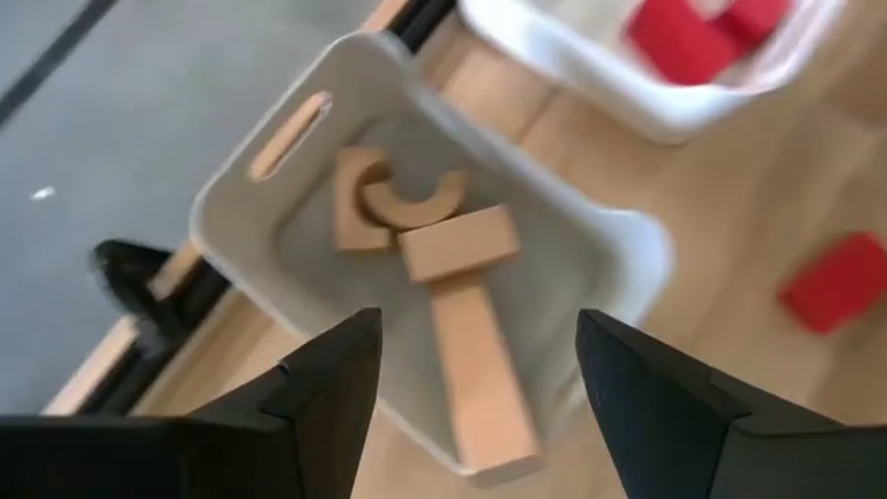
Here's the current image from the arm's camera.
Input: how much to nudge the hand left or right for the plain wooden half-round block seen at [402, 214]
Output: Best guess: 0.036 m left.
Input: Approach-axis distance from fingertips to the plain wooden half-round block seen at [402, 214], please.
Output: I'd say 0.158 m.
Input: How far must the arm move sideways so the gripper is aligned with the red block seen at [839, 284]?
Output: From here, 0.213 m right.
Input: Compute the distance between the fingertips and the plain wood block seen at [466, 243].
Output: 0.150 m away.
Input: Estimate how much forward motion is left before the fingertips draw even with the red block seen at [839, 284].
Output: About 0.137 m, forward only.
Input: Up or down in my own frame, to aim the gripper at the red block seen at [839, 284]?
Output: The gripper should go down.
